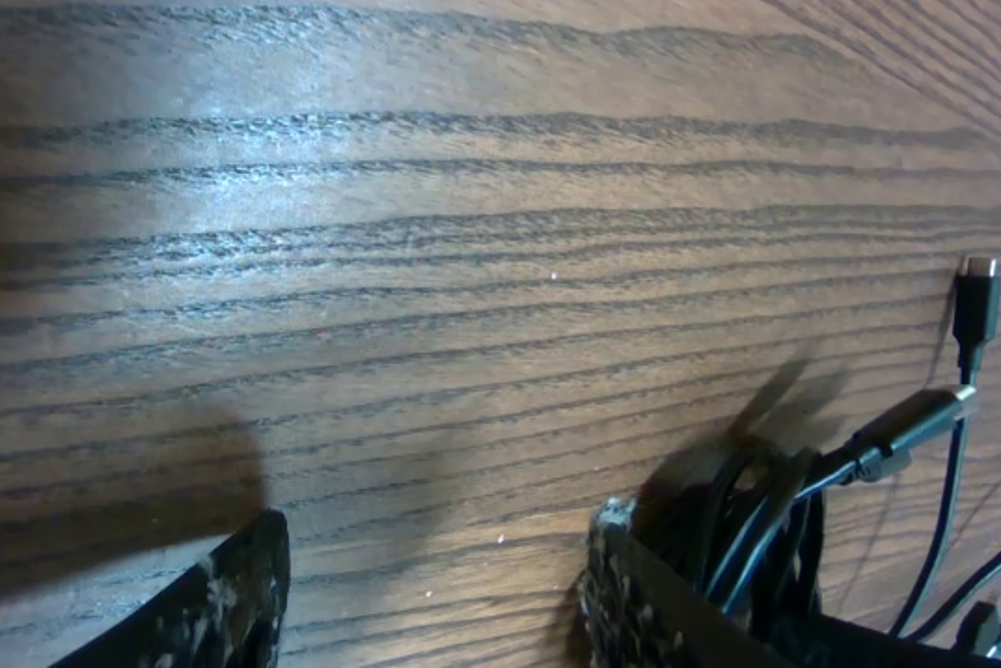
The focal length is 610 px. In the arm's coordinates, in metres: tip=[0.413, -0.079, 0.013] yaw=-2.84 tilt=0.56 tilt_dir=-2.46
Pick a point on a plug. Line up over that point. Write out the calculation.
Plug: at (977, 297)
Spot straight below the gripper: (383, 487)
Gap right in the picture ≈ 0.232 m
Gap up in the picture ≈ 0.016 m
Picture right, in the arm's axes = (cos(yaw), sin(yaw)) = (cos(-2.84), sin(-2.84)) = (-0.955, -0.297)
Picture up, in the arm's axes = (-sin(yaw), cos(yaw)) = (0.297, -0.955)
Move = gap right × picture right + gap up × picture up = 0.232 × (-0.955, -0.297) + 0.016 × (0.297, -0.955) = (-0.217, -0.084) m
Target = tip + move = (0.413, -0.079) + (-0.217, -0.084) = (0.196, -0.163) m
Distance to move = √((-0.217)² + (-0.084)²) = 0.233 m
Lined up already (within 0.02 m)? 0.233 ≥ 0.02, so no
